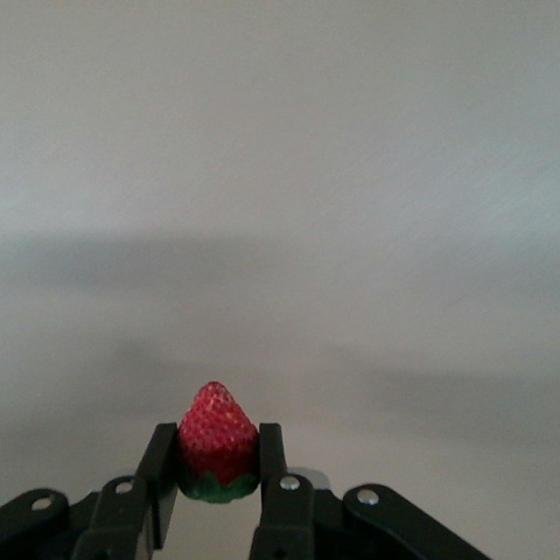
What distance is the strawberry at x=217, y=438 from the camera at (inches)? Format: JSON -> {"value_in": 5.7}
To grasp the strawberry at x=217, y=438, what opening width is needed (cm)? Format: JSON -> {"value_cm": 2.7}
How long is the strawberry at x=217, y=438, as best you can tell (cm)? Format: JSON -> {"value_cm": 4.0}
